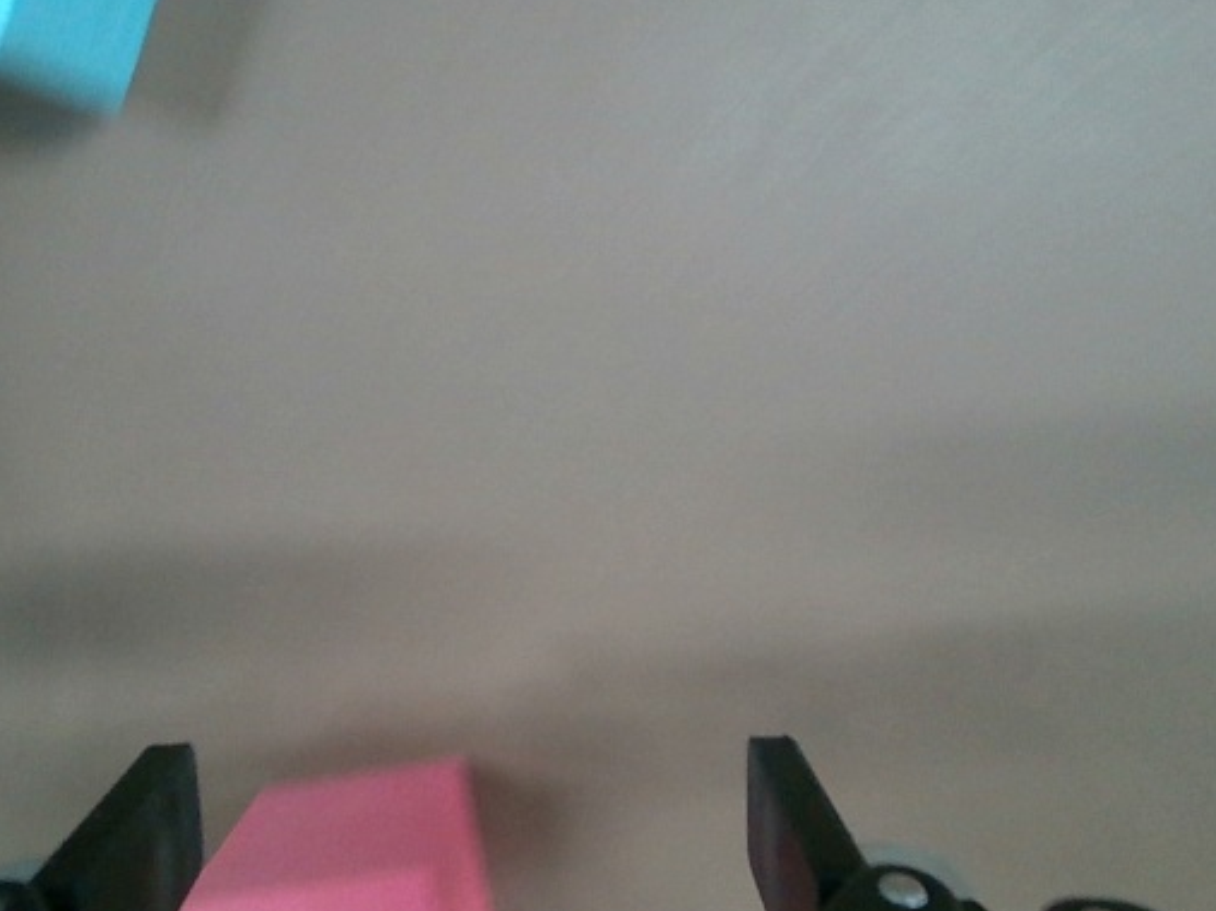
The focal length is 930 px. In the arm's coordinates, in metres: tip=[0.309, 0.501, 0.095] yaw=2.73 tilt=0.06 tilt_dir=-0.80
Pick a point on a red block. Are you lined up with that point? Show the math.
Red block: at (342, 878)
Spot straight below the gripper: (516, 593)
Offset right in the picture ≈ -0.038 m
Offset up in the picture ≈ -0.054 m
Picture right, in the arm's axes = (cos(yaw), sin(yaw)) = (cos(2.73), sin(2.73)) = (-0.916, 0.400)
Picture up, in the arm's axes = (-sin(yaw), cos(yaw)) = (-0.400, -0.916)
Move = offset right × picture right + offset up × picture up = -0.038 × (-0.916, 0.400) + (-0.054) × (-0.400, -0.916) = (0.056, 0.034) m
Goal = tip + move = (0.309, 0.501) + (0.056, 0.034) = (0.365, 0.535) m
Length of the move = √(0.056² + 0.034²) = 0.066 m
Lined up (within 0.02 m)? 0.066 ≥ 0.02, so no
